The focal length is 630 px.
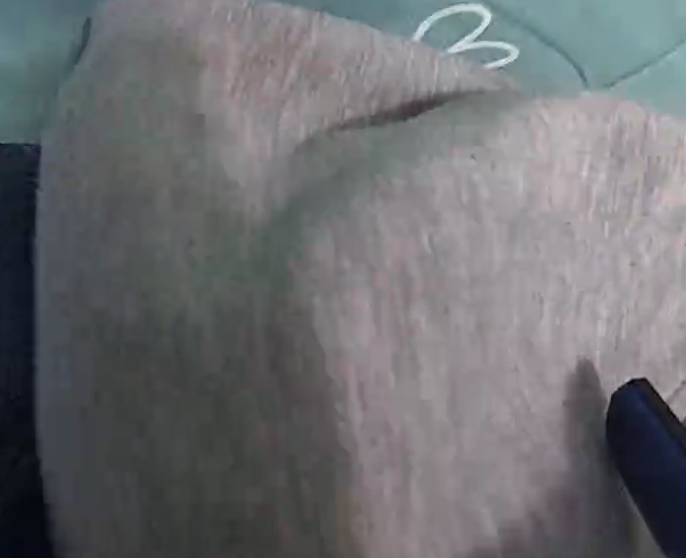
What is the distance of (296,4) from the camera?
0.18 m

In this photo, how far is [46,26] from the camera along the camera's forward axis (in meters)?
0.18

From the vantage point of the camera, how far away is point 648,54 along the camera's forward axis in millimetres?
229

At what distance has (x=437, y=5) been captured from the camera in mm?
194

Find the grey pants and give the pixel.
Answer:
(352,335)

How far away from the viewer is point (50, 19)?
0.18 metres

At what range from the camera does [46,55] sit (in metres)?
0.20

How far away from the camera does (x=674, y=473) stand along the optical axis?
0.09 meters

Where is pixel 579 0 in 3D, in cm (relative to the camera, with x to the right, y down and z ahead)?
(8.7, -10.0, 19.9)

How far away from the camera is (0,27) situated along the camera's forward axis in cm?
18.2
